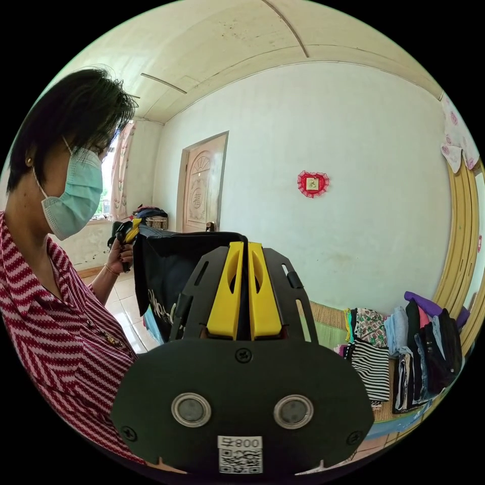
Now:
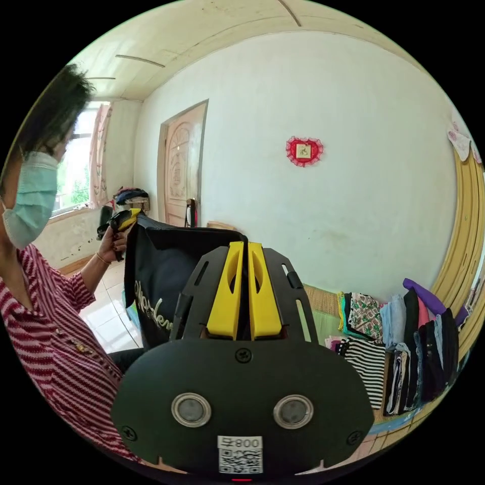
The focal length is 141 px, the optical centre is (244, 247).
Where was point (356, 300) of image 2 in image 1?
[362, 314]
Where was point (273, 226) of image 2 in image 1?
[285, 249]
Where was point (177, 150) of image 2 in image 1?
[198, 176]
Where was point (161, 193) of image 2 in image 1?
[180, 214]
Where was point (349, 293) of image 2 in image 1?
[355, 309]
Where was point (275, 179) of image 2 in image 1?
[288, 208]
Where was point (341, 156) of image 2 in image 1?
[345, 187]
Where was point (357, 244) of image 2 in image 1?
[361, 264]
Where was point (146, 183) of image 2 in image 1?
[166, 203]
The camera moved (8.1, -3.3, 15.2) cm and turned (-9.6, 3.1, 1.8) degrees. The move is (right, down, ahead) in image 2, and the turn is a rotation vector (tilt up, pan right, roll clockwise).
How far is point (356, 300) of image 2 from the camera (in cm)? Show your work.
Match in image 1: (362, 314)
Lens distortion: too large to triangulate
Estimated depth ≈ 85.7 cm
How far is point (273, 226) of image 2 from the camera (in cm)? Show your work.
Match in image 1: (285, 249)
Lens distortion: small
With the camera's turn undone = (285, 249) rotated by (9.6, -3.1, -1.8) degrees = (277, 224)
Parallax in x = 277 - 273 = 4 px, too small to triangulate
Estimated depth ≈ 123.6 cm
